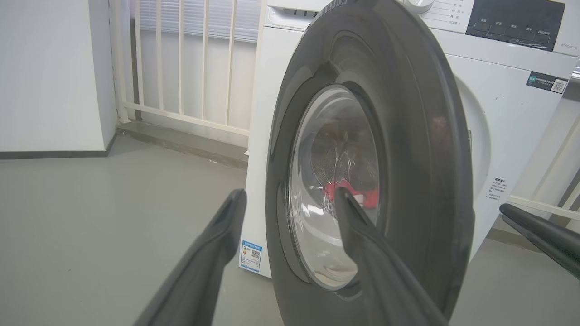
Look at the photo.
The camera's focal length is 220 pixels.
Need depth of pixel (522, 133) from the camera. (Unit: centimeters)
Roughly 40.9 centimeters.
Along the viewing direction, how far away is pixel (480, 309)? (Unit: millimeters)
Roughly 711 millimeters.
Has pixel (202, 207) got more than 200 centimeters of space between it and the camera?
No.
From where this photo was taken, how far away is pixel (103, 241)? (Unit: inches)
Roughly 30.3 inches.
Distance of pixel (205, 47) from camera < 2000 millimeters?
Yes.
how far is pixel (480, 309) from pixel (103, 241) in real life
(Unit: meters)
Roughly 1.339 meters.
